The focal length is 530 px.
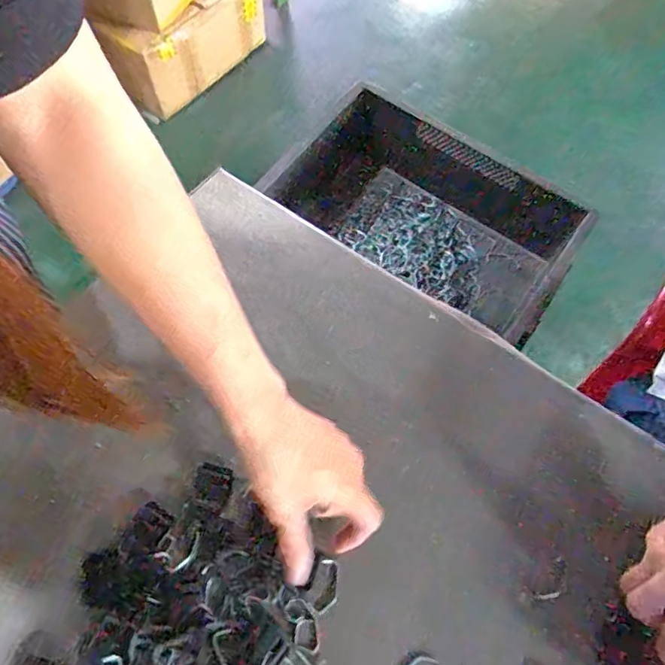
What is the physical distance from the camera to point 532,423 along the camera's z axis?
1.451 feet

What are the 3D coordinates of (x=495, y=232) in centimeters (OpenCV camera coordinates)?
(22.3, -13.8, 72.6)

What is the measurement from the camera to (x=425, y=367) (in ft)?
1.542

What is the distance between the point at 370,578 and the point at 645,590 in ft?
0.613

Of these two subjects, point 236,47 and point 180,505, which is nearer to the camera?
point 180,505

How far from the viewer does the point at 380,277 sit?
1.666 ft

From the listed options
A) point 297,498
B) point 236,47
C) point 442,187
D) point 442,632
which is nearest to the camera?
point 297,498

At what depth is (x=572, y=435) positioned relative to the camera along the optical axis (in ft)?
1.437

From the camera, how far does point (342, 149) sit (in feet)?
2.519

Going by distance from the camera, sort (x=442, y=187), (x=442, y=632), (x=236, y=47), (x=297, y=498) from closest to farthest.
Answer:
(x=297, y=498), (x=442, y=632), (x=442, y=187), (x=236, y=47)

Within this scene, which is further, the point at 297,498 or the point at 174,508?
the point at 174,508

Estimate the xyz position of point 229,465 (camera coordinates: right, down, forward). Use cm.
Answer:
(-8.2, 10.5, 42.0)

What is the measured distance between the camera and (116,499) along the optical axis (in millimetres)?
406

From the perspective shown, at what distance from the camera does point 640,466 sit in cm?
42.1

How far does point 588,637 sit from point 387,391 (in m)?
0.227

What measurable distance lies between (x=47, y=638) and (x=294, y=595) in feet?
0.559

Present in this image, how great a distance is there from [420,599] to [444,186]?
537 millimetres

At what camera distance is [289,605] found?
38.0 cm

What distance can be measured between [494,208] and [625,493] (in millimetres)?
425

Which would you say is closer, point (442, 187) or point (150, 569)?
point (150, 569)

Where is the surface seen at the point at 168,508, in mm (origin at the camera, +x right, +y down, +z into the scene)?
(-125, 135, 406)

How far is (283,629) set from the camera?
37.3 centimetres

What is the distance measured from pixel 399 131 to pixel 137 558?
582 millimetres
